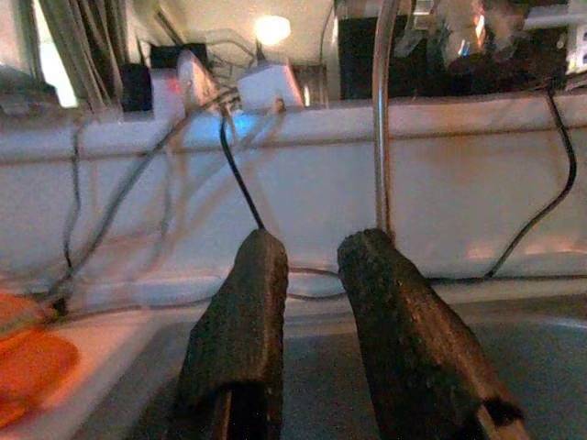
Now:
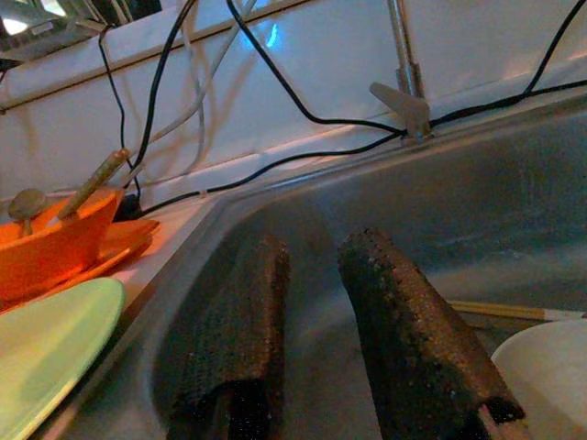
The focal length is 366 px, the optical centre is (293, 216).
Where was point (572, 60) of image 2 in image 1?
[528, 254]
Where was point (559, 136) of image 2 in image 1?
[519, 337]
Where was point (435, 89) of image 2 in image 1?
[405, 252]
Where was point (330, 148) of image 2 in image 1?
[293, 289]
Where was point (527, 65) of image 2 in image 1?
[491, 249]
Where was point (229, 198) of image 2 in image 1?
[173, 327]
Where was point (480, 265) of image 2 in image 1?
out of view
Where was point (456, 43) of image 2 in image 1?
[430, 215]
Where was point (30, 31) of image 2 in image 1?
[3, 106]
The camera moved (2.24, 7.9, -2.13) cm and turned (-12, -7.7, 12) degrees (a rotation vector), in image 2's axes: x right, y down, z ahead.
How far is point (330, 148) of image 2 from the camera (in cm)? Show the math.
Same point in image 1: (293, 289)
Lens distortion: small
With the camera's turn undone = (293, 289) rotated by (12, 7.7, -12) degrees = (349, 205)
Shift in y = 205 - 148 = 57 px
Pixels from centre = 205 - 216 = -11 px
Depth = (focal length · move down - pixels from centre · move ahead) / shift = (366 · 7.9 - (-11) · (-2.13)) / 57 = (2891.4 - 23.43) / 57 = 2867.97 / 57 = 50.3 cm
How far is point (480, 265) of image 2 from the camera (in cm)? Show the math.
Same point in image 1: out of view, so can't triangulate
Depth ≈ 42.9 cm
